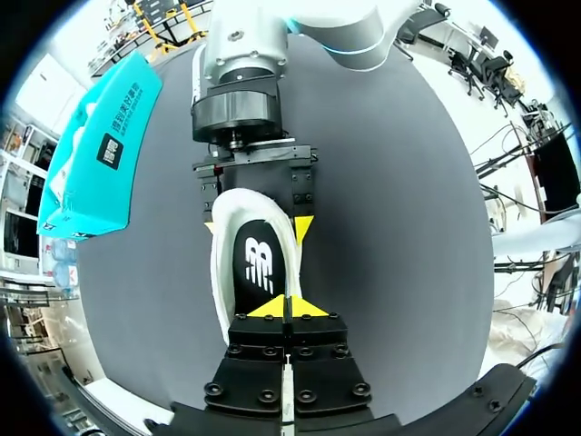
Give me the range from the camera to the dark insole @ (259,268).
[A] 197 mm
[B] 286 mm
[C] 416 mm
A
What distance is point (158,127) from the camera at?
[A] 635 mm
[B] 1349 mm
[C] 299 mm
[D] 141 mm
C
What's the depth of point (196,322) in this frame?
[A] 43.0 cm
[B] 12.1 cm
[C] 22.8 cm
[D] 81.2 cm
C
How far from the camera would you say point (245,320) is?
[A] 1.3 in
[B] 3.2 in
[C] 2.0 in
B
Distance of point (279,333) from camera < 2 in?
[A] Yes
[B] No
B
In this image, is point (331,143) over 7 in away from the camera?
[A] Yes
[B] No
A
